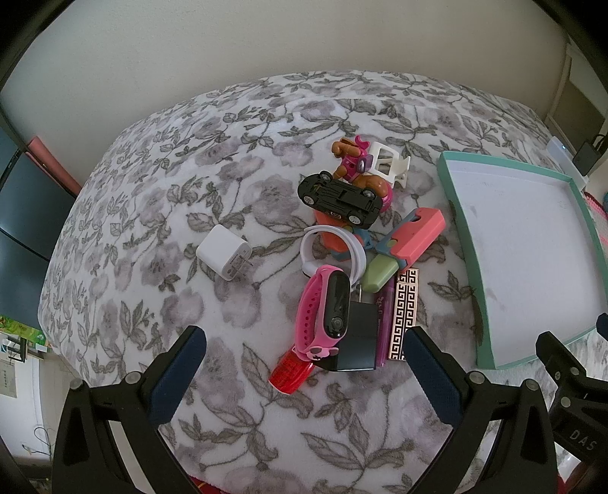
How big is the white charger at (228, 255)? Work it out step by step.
Real size ≈ 5.3 cm
Opposite edges: (206, 237), (246, 269)
Apparent size = sqrt((246 - 206)^2 + (269 - 237)^2) = 51 px
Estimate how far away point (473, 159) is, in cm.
20.7
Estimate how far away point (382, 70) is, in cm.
36.3
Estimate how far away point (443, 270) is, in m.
0.194
